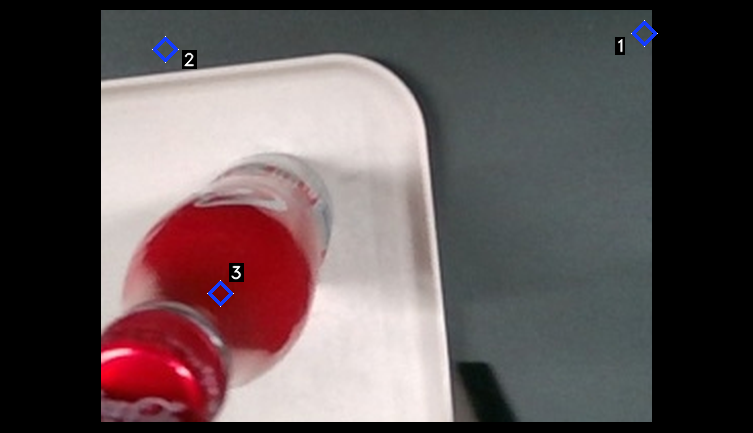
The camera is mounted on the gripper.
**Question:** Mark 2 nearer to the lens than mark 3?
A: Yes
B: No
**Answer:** B

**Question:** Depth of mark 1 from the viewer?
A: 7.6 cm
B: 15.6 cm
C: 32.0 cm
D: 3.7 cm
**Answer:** C

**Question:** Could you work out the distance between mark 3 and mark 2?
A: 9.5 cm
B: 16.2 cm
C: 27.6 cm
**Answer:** B

